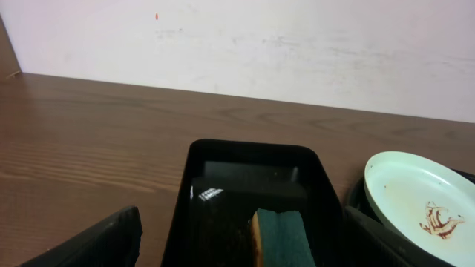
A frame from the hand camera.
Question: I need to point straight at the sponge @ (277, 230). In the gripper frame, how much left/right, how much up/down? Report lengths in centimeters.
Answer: 4.0 to the right, 12.5 down

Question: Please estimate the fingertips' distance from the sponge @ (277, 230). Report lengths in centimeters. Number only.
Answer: 17.0

